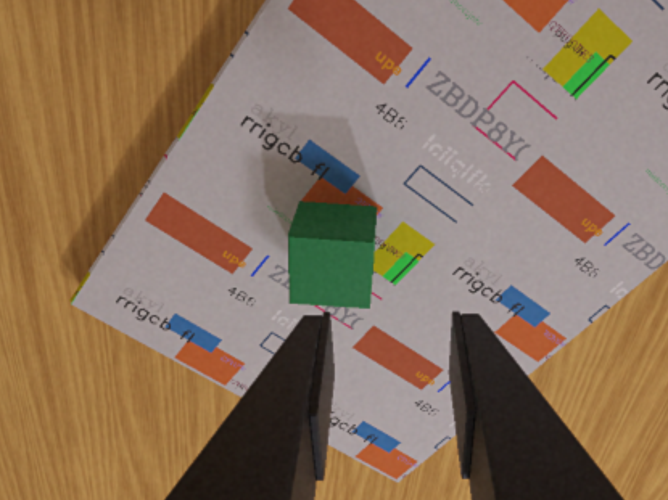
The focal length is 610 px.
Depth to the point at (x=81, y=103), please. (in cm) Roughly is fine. Looks like 18cm.
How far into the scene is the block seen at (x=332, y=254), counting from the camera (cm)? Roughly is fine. Estimated at 16cm.
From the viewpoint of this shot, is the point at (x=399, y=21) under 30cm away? yes
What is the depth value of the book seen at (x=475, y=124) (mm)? Looks like 159mm.
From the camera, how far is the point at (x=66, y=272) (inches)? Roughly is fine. 8in.
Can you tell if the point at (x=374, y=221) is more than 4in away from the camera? yes
